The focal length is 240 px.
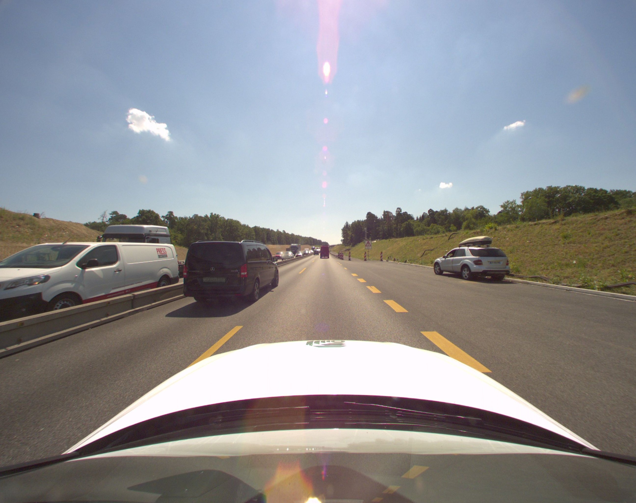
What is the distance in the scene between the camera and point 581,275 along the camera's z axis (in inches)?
365

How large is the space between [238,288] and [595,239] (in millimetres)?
16650

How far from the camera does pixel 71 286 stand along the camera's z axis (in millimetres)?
5460

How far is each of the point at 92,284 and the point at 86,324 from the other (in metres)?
1.52

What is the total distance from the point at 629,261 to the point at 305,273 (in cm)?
1527

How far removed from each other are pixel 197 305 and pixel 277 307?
2.33 metres

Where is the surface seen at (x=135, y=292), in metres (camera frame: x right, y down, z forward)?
(-5.68, 1.28, 7.24)

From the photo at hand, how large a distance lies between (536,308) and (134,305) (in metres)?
10.3

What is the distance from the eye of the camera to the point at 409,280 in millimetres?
12292

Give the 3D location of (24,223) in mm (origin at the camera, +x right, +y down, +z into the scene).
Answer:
(-50369, -4358, 40217)

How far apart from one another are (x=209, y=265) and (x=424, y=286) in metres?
8.22

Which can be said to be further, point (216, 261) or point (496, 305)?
point (496, 305)

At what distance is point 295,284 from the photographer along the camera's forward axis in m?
11.4

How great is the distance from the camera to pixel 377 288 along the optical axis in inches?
386

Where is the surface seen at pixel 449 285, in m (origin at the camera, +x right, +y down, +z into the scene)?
(5.64, 1.53, 10.55)

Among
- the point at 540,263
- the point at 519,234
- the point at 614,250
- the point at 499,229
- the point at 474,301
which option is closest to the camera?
the point at 474,301

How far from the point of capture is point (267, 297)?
8098 millimetres

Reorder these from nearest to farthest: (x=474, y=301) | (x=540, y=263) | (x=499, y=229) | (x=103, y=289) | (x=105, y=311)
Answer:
(x=105, y=311) < (x=103, y=289) < (x=474, y=301) < (x=540, y=263) < (x=499, y=229)

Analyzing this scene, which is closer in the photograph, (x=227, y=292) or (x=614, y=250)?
(x=227, y=292)

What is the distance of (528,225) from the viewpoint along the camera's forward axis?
17.7 metres

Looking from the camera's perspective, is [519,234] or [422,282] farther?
[519,234]

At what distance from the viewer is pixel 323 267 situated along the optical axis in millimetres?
23677

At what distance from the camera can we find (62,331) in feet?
14.3
